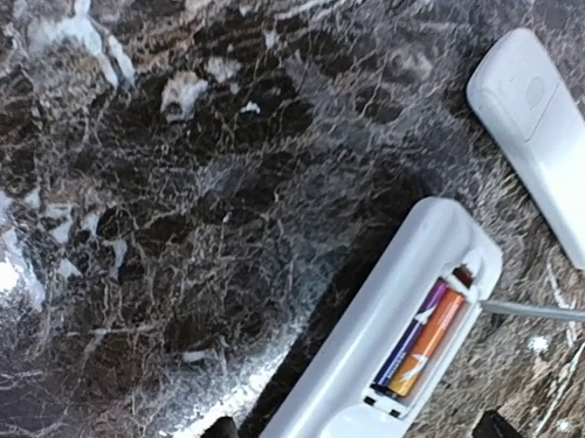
Which way should I slide the picture under the crop box to centre the white remote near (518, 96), left or right? Answer: left
To centre the purple battery near (425, 312) in the frame, would a left or right pan of the camera help? Answer: right
If one sentence says the white remote is not left of centre and another says the white remote is not right of centre, which sentence is correct, the second or the first? Answer: the first
Taking image rows numbered from the top, is the row of the purple battery near (425, 312) minus the row of the white remote positive or negative? Answer: positive
